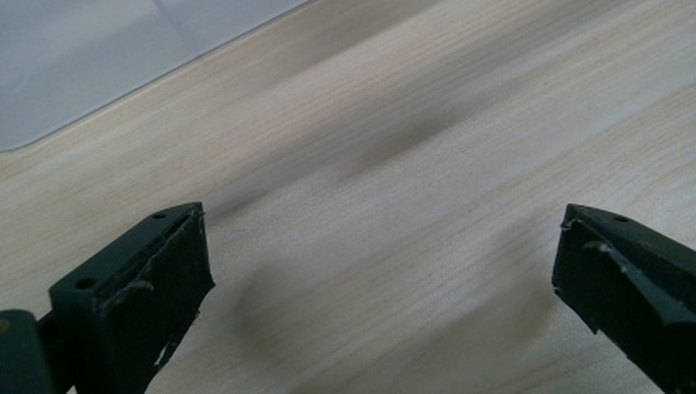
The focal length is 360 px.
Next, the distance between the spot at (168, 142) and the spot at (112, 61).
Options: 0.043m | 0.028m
0.043m
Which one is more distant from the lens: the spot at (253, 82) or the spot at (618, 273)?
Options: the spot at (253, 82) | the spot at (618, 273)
the spot at (253, 82)
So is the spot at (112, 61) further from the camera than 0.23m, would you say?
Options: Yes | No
No
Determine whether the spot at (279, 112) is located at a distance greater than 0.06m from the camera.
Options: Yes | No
Yes
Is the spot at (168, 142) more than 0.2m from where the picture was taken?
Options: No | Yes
No
